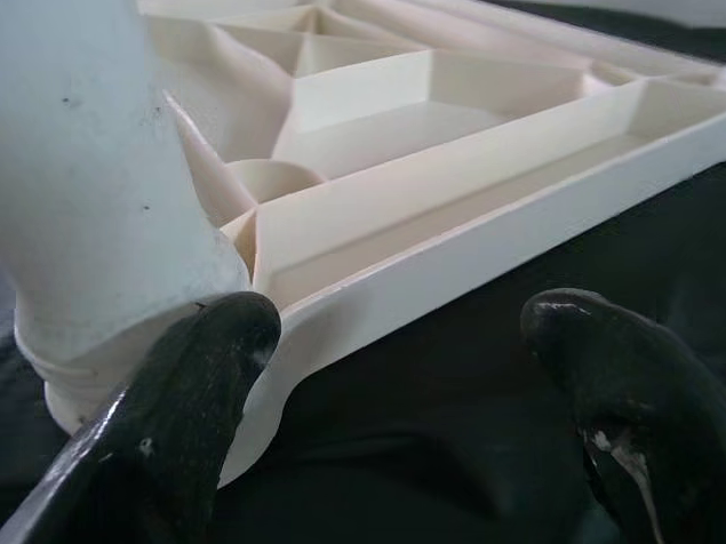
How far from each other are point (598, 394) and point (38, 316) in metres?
0.10

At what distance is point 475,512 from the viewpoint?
0.12 metres

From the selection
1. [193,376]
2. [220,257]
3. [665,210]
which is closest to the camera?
[193,376]

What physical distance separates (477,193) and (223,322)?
137 mm

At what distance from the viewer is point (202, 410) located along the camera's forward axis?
6.7 cm

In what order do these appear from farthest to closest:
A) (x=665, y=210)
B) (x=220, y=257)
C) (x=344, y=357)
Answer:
1. (x=665, y=210)
2. (x=344, y=357)
3. (x=220, y=257)

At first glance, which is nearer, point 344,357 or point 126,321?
point 126,321

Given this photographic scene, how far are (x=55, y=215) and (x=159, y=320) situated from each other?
2.6 cm

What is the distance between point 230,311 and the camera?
80mm

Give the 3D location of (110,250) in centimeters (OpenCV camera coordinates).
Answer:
(-4.2, -0.4, 7.6)

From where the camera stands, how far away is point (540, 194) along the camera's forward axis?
0.468 feet

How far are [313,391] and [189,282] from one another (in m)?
0.06

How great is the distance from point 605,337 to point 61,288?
0.09 metres

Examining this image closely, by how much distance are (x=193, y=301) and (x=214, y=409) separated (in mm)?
27

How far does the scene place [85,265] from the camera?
75 millimetres

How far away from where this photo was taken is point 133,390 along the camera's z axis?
0.06 meters

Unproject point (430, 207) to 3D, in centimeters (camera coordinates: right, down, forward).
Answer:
(2.6, -2.5, 18.0)

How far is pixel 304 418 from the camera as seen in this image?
5.19 inches

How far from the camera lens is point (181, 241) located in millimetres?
85

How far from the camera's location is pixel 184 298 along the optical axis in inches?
3.49

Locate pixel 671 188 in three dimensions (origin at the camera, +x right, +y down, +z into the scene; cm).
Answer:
(14.6, -4.0, 21.6)

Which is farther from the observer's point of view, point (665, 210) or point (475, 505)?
point (665, 210)

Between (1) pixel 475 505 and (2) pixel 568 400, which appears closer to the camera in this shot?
(2) pixel 568 400
